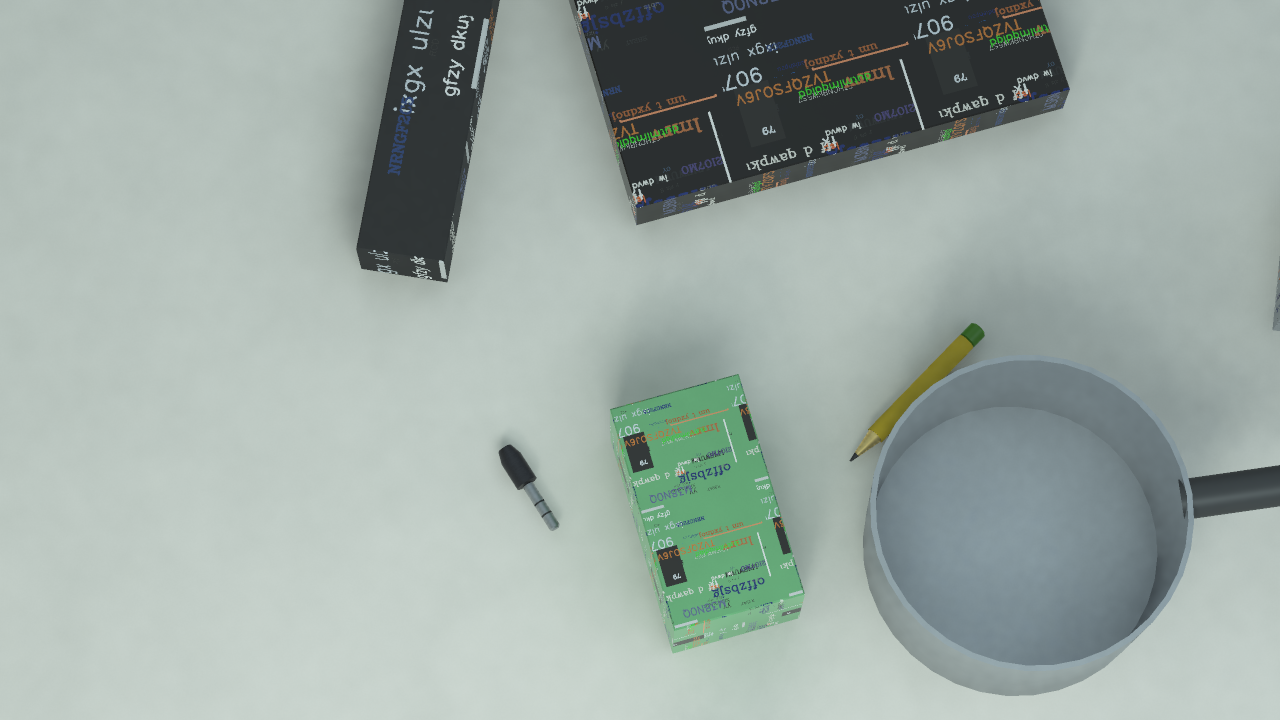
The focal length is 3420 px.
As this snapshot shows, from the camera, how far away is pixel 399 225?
1.890 m

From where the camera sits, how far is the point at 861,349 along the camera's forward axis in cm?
191.5

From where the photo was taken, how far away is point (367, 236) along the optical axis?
1889mm

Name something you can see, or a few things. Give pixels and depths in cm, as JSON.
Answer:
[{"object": "pen", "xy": [921, 386], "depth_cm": 189.9}, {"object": "pot", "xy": [1034, 523], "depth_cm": 188.6}]

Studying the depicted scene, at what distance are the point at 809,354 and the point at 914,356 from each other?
0.059m

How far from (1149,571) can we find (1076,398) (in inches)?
4.15

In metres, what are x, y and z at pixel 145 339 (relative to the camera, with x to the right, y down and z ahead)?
(-0.277, -0.011, 1.915)

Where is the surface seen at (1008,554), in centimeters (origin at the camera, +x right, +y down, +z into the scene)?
(20.3, 10.7, 188.1)

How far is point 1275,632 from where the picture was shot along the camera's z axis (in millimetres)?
1875

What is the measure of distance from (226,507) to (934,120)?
449 millimetres

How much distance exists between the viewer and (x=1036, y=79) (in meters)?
1.921

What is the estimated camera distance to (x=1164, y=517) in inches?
73.15

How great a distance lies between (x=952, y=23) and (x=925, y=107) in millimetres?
53

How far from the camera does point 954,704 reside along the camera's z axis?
186.4cm

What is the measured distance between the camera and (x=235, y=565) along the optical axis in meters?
1.882
